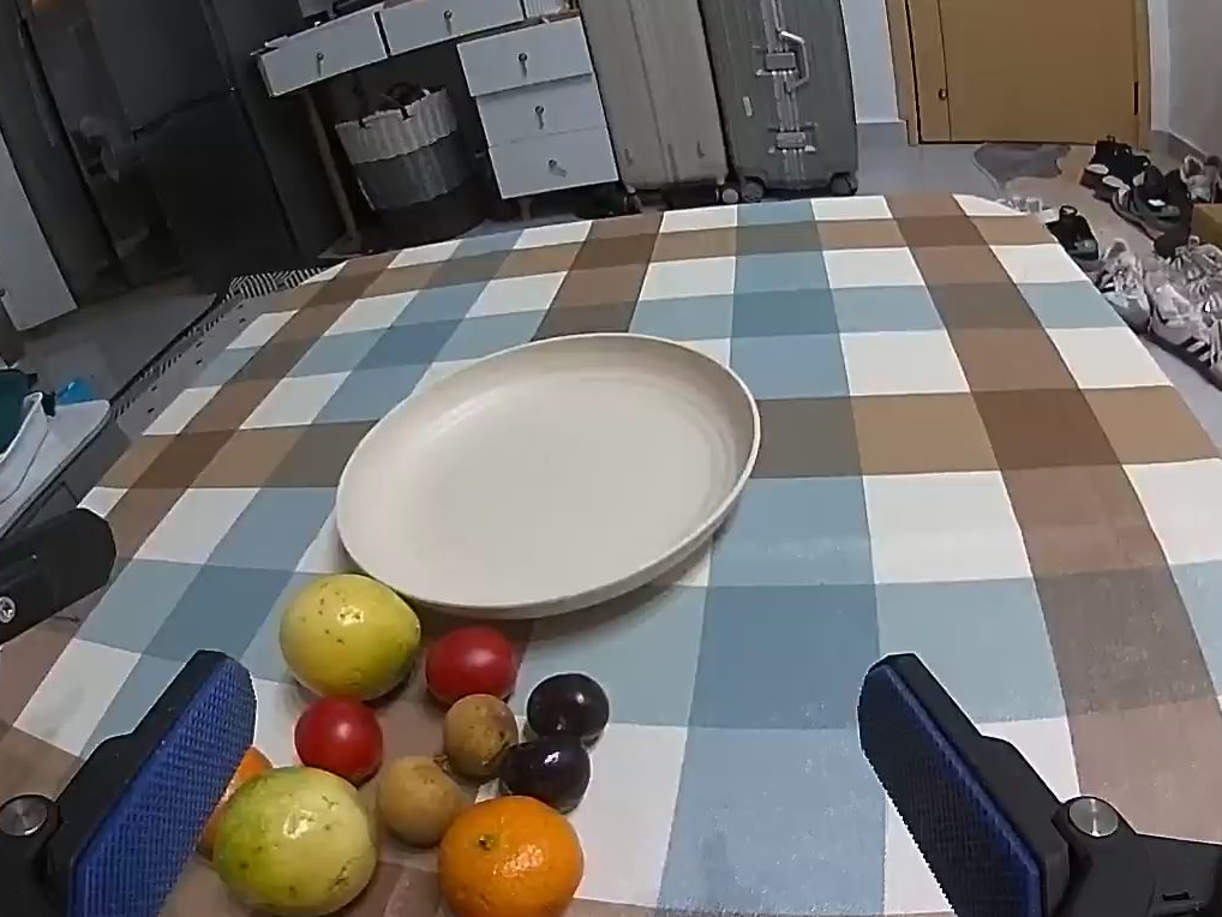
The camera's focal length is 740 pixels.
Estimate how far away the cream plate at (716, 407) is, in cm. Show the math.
Physical size: about 21.3 cm
Edges: (338, 539), (760, 418)
Size in the image = sqrt((760 - 338)^2 + (539 - 418)^2) = 439 px
Depth = focal length * physical size / size in the image = 740 * 21.3 / 439 = 35.9 cm
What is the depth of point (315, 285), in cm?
75.9
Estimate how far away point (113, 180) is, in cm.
262.4
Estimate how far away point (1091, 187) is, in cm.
168.4
